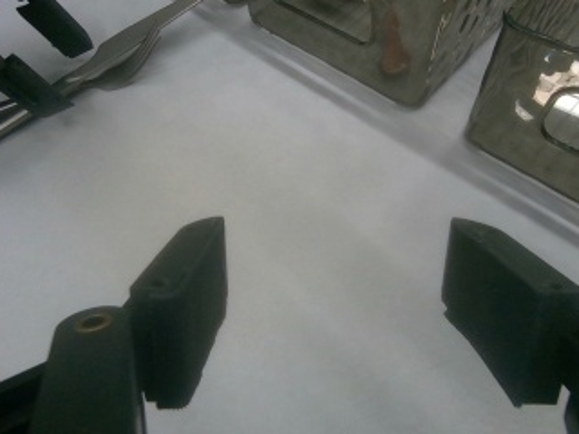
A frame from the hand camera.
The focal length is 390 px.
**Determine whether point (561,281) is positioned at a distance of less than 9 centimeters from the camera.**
Yes

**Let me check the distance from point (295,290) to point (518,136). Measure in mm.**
135 millimeters

